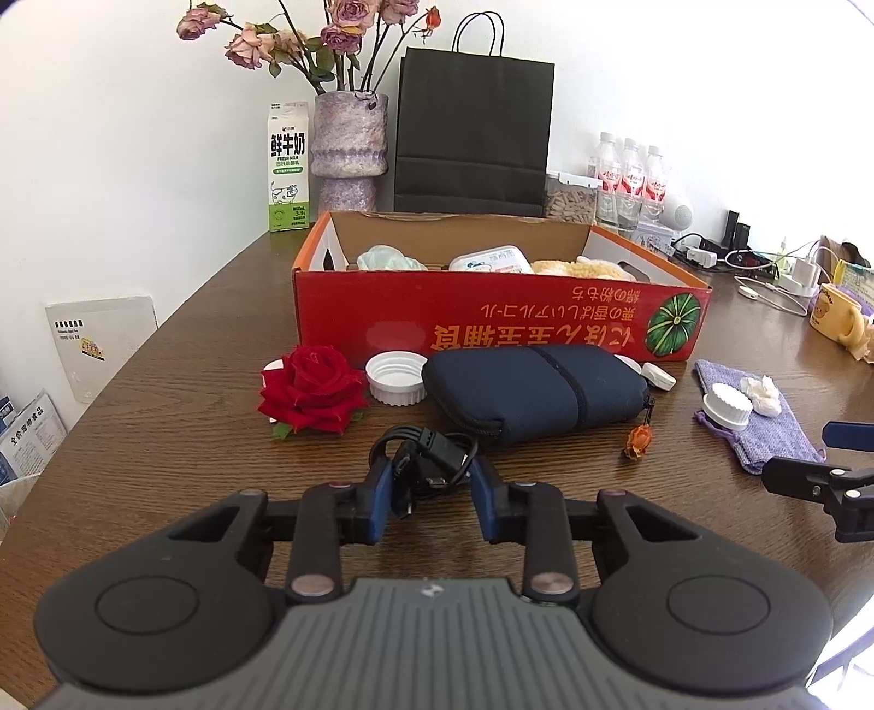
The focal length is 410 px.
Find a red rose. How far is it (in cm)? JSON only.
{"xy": [317, 390], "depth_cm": 20.6}
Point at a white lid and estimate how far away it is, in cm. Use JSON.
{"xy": [726, 405], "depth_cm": 22.7}
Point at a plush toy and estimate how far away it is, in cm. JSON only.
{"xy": [584, 267], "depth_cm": 33.7}
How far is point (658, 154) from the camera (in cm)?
68.4
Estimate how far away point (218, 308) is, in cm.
36.0
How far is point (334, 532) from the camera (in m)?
0.077
